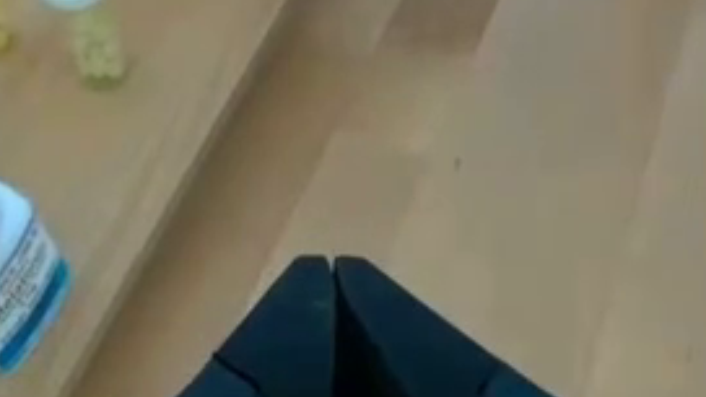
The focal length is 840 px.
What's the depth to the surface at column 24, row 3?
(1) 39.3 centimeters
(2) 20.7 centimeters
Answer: (1) 39.3 centimeters
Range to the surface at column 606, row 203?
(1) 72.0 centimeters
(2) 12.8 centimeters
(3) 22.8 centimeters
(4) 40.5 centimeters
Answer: (4) 40.5 centimeters
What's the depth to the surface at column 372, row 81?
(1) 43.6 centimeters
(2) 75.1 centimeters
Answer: (1) 43.6 centimeters
